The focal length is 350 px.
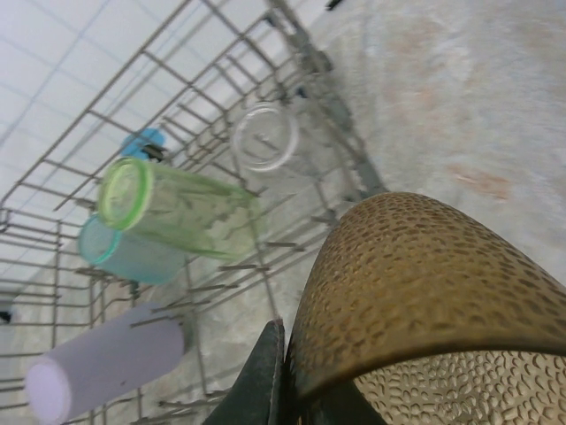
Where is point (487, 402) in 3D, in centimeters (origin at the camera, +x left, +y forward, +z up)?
(-6.3, 10.7, -5.9)

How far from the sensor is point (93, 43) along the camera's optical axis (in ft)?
1.444

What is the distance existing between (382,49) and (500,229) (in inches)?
9.54

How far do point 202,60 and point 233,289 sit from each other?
0.330m

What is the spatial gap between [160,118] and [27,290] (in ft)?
1.770

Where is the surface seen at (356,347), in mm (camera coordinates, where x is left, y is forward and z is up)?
(-13, 62, -24)

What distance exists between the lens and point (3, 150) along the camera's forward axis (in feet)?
1.731

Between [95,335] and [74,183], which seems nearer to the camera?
[95,335]

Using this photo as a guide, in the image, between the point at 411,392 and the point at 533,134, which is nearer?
the point at 411,392

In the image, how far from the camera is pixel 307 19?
0.493 metres

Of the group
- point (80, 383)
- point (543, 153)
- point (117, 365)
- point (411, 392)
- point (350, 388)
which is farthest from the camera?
point (117, 365)

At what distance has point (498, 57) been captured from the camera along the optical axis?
0.317 meters

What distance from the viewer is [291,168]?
0.935 ft

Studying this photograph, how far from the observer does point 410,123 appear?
1.143 feet

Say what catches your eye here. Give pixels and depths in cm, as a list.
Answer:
- amber-brown cup (424, 293): 6.5 cm

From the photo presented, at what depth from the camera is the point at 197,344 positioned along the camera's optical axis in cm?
42.1

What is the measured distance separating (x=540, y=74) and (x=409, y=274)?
320 mm

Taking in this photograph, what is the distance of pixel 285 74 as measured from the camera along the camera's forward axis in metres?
0.481
